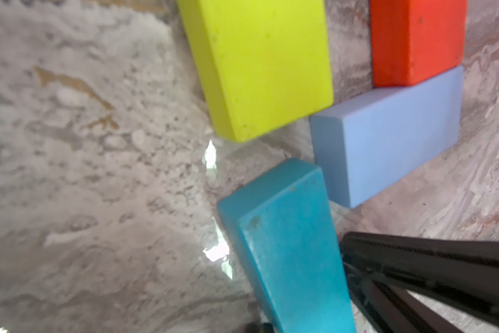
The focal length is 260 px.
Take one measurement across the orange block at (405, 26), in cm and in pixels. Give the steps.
Actual size: about 3.2 cm
Edge pixels: (371, 26), (464, 26)
Size in the image = 464 - 371 = 93 px
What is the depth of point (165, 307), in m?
0.076
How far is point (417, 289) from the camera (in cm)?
8.1
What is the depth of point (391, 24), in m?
0.079
